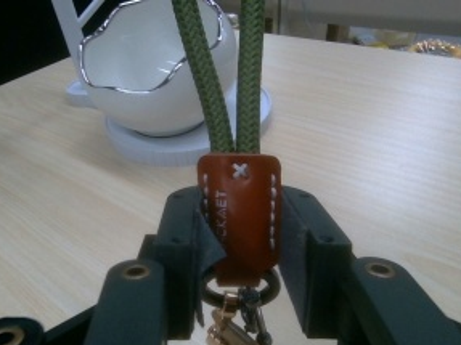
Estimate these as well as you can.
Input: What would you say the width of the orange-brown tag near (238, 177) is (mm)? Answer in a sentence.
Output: The orange-brown tag near (238, 177) measures 18 millimetres across.
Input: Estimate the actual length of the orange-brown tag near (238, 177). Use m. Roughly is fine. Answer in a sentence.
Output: A ruler laid along the orange-brown tag near (238, 177) would read about 0.03 metres.
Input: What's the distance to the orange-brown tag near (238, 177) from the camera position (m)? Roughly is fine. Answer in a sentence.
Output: The range from the camera to the orange-brown tag near (238, 177) is 0.08 metres.
